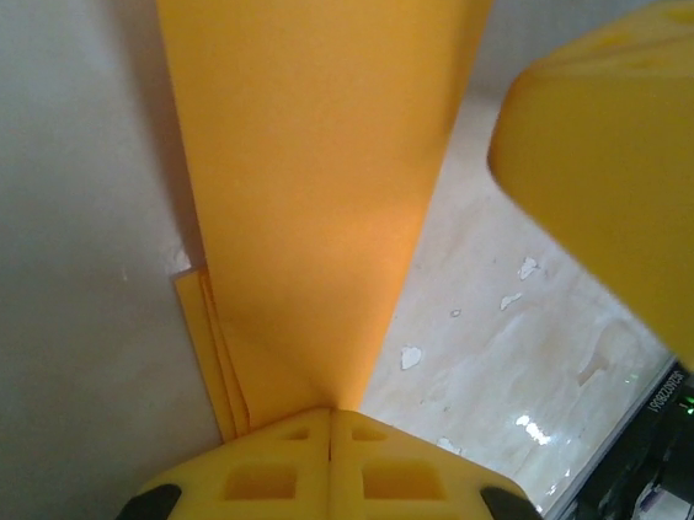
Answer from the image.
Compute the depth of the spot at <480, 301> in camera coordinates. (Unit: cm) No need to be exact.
12 cm
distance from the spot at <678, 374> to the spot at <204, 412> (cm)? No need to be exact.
34 cm
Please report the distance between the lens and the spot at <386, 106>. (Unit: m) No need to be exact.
0.07 m
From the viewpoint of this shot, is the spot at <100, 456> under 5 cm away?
no
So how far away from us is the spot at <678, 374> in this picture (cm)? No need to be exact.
32 cm
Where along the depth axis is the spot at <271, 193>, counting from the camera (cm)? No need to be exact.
6 cm
